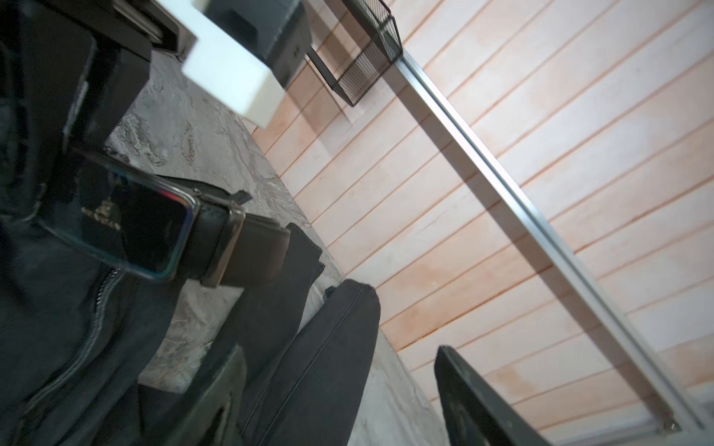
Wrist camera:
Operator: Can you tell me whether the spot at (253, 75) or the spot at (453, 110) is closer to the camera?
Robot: spot at (253, 75)
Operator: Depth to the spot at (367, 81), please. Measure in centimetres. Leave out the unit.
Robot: 51.7
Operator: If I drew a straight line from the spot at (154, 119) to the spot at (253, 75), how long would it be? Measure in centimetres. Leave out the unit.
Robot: 48.6
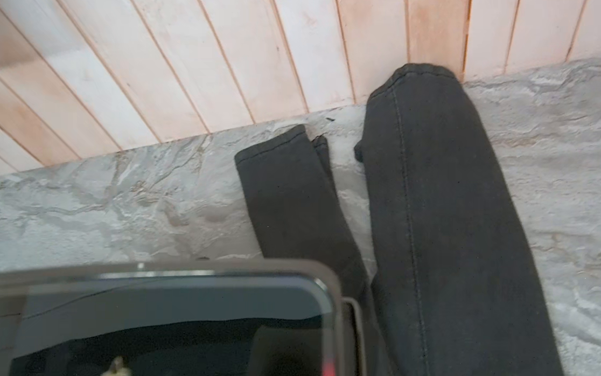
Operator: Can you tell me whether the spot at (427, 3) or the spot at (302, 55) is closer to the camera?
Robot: spot at (427, 3)
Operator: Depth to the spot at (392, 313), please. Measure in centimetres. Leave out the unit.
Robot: 29.4
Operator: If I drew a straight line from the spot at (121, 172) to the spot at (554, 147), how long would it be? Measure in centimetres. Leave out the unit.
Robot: 55.8
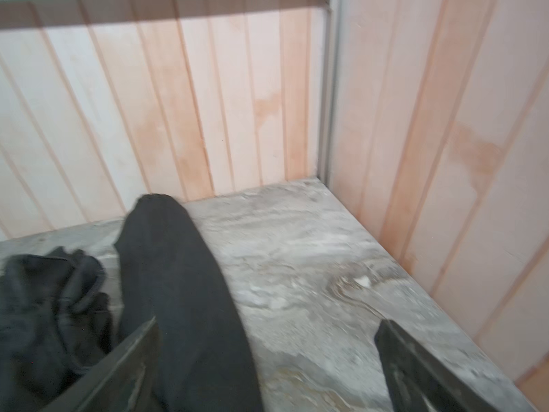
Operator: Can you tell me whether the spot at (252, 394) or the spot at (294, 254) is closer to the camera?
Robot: spot at (252, 394)
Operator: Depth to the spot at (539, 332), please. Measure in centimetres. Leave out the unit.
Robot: 23.3
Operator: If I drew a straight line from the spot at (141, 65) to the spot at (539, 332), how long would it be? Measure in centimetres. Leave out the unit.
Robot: 63.3
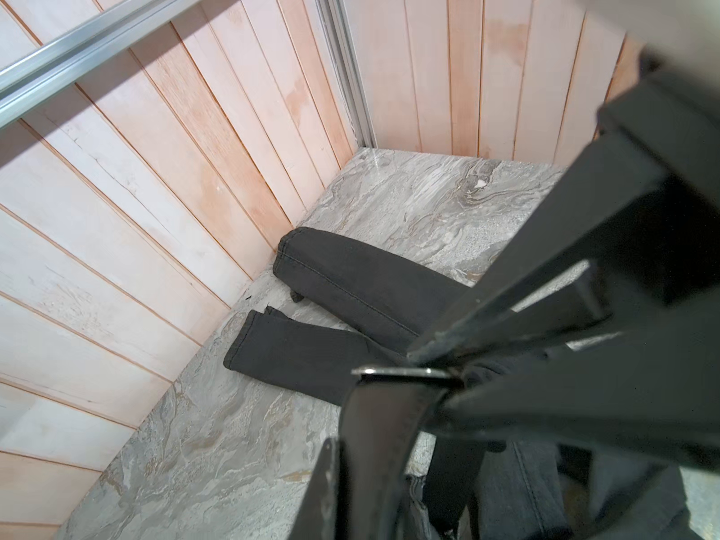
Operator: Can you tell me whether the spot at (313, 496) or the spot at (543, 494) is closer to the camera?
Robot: spot at (313, 496)
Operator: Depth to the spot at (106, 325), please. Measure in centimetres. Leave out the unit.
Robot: 39.0
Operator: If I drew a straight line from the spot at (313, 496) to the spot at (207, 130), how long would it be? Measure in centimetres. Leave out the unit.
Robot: 49.7
